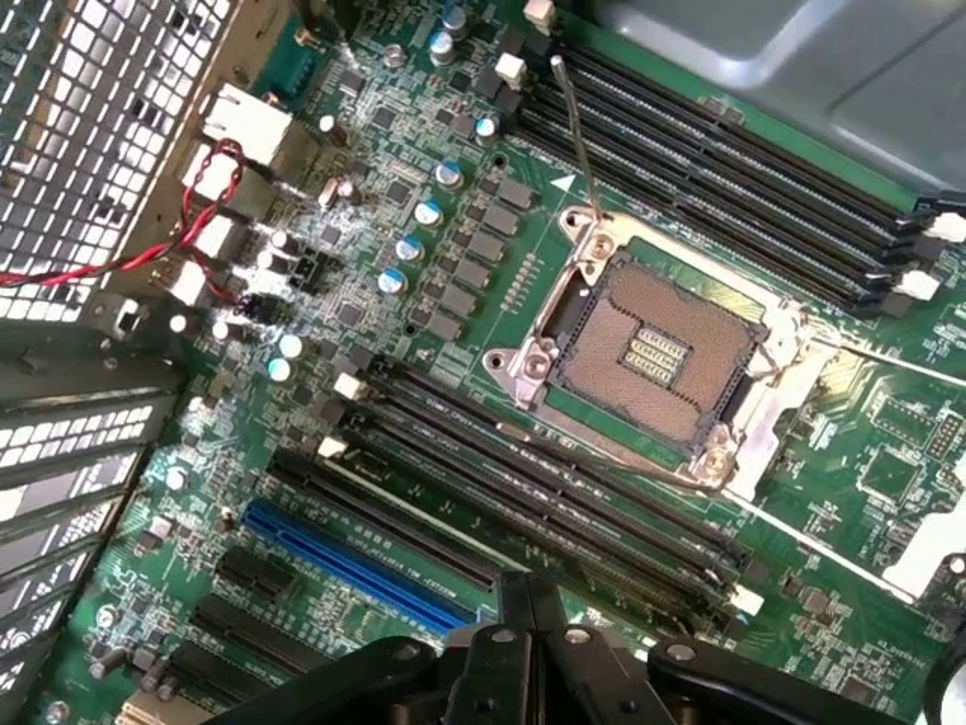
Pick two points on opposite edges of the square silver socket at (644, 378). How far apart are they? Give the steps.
Actual size ≈ 7.8 cm
Edges: (604, 454), (711, 258)
Size in the image = √((711 − 604)² + (454 − 258)²) = 223 px
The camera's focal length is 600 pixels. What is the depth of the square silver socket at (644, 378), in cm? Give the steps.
Depth = focal length × actual size / size in the image = 600 × 7.8 / 223 = 21.0 cm
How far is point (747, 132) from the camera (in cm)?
20.0
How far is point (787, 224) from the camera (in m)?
0.20
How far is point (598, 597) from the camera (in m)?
0.19
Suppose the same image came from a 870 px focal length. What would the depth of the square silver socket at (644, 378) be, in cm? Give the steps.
Depth = focal length × actual size / size in the image = 870 × 7.8 / 223 = 30.4 cm
